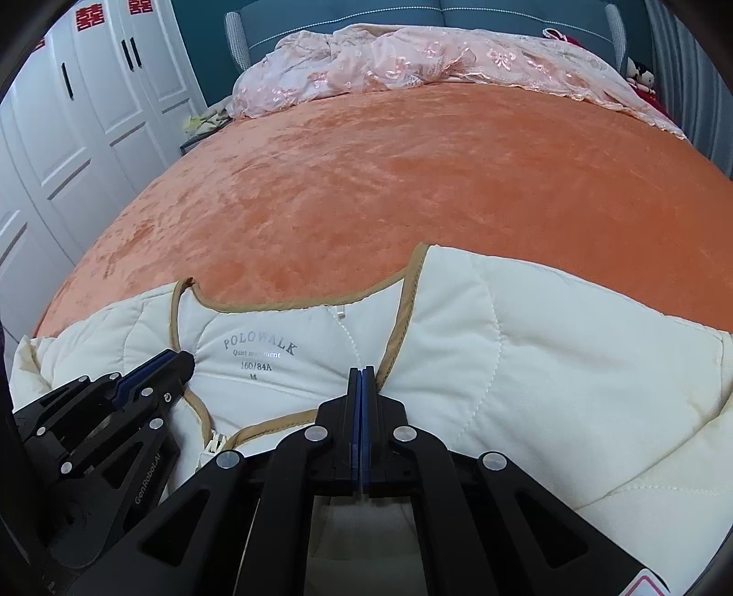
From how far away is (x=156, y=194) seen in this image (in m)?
0.399

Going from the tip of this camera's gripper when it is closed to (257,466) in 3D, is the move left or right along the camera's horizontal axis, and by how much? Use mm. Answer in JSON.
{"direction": "left", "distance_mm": 32}

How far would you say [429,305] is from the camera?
11.9 cm

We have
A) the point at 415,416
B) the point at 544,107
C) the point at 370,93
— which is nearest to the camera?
the point at 415,416

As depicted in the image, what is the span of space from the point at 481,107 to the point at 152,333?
1.731 feet

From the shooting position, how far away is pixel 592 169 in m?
0.186

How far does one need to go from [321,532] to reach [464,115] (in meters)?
0.462

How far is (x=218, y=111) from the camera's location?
0.994 metres

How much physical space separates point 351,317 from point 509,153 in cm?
22.6

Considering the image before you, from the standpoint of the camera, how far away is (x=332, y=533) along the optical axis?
0.072 m

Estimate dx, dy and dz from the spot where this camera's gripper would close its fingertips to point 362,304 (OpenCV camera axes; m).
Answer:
(-0.004, -0.039, 0.002)

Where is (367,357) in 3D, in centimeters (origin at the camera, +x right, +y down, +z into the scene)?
(0.0, 2.0, 11.6)

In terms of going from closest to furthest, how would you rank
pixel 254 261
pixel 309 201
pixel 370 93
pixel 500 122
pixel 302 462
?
1. pixel 302 462
2. pixel 254 261
3. pixel 309 201
4. pixel 500 122
5. pixel 370 93

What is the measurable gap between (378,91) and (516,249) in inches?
28.16

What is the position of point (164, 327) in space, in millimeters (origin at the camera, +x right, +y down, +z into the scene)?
(-135, 12, 153)

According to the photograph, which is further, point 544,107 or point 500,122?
point 544,107

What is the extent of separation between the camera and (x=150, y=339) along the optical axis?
0.488 ft

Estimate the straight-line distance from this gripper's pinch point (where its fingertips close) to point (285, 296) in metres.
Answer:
0.064

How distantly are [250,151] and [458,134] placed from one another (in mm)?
333

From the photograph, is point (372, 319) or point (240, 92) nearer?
point (372, 319)

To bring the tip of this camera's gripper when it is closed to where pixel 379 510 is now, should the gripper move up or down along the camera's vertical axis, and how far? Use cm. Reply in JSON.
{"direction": "down", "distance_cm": 2.9}

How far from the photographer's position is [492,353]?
99mm

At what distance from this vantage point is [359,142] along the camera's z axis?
29.2 centimetres

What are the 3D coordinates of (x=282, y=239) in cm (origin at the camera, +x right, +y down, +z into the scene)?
(-5.8, -4.8, 18.3)

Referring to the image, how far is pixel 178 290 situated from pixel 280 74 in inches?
36.51

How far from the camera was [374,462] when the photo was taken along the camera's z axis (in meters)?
0.069

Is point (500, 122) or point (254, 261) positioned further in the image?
point (500, 122)
